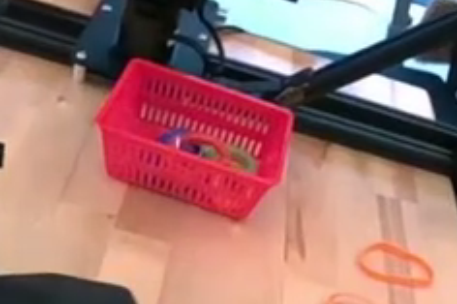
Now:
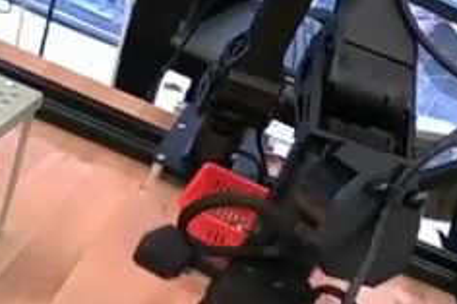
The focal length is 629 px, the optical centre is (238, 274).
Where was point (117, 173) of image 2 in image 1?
[29, 84]
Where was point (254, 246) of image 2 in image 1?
moved
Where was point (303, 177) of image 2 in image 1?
moved
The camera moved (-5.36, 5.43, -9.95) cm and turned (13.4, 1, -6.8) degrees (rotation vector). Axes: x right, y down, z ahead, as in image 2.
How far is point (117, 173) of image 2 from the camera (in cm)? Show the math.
In image 1: (29, 84)
Lens distortion: small
With the camera's turn undone = (29, 84) rotated by (-13.4, -1, 6.8) degrees = (41, 213)
Shift in x = 41 - 117 = -76 px
Pixels from centre = 41 - 238 = -197 px
Depth = (focal length * move right - pixels from centre * move ahead) / shift = (629 * (-5.36) - (-197) * (-9.95)) / (-76) = (-3371.44 - 1960.15) / (-76) = -5331.59 / (-76) = 70.2 cm
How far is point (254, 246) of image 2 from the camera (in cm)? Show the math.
In image 1: it moved, so can't triangulate
Depth by eye ≈ 42.4 cm
